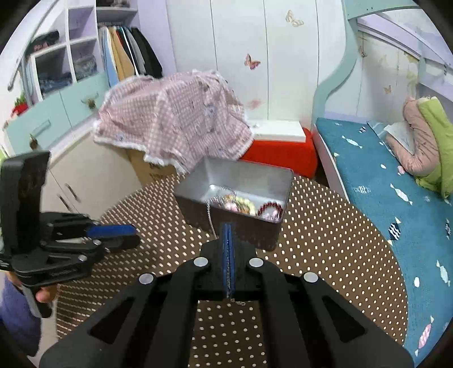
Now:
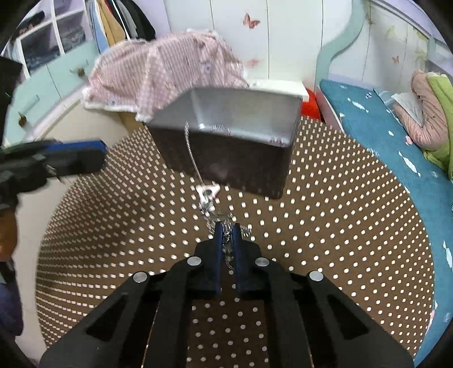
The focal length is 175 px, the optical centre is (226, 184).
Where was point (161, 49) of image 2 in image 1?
[169, 92]
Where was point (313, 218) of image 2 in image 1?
[298, 265]
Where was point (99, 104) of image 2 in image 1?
[108, 139]
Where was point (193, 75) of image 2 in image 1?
[198, 118]
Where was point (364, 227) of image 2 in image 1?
[339, 268]
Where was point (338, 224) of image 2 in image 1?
[317, 267]
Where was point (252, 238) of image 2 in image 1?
hidden
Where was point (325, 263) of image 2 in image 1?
hidden
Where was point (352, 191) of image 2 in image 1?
[331, 240]
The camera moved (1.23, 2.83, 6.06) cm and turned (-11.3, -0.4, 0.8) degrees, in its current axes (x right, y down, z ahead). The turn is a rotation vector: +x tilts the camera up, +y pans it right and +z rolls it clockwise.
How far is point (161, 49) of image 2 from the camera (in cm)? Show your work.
Match in image 1: (169, 92)
Lens distortion: too large to triangulate
Estimated depth ≈ 53.4 cm
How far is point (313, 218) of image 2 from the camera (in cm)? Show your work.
Match in image 1: (298, 265)
Lens distortion: too large to triangulate
Estimated depth ≈ 14.9 cm
